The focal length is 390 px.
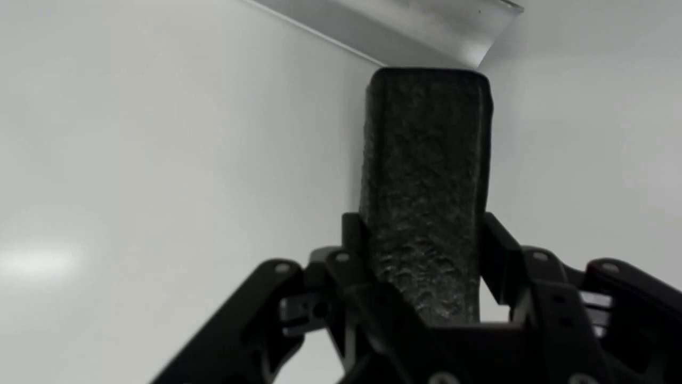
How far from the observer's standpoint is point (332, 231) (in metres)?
0.24

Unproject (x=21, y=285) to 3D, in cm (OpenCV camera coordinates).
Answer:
(-18.7, 5.3, 22.7)

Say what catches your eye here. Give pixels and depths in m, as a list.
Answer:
- eraser [426,181]: 0.146 m

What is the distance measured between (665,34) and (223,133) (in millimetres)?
290

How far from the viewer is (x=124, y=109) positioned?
230 mm

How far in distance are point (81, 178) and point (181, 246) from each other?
7.0 centimetres

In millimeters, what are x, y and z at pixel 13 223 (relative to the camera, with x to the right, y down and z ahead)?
(-190, 17, 226)

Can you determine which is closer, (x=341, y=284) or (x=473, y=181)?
(x=341, y=284)

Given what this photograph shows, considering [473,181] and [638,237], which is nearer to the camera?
[473,181]

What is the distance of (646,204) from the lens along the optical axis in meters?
0.25

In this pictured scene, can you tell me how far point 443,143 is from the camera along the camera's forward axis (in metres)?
0.15

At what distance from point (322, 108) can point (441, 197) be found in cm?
11.7

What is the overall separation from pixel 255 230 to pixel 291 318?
0.413ft

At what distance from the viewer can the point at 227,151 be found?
0.766 ft

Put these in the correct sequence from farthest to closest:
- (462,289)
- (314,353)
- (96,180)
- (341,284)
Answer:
(314,353) > (96,180) > (462,289) > (341,284)

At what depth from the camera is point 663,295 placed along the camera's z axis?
105mm

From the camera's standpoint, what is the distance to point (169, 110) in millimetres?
232

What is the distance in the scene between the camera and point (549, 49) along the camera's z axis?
0.25 m
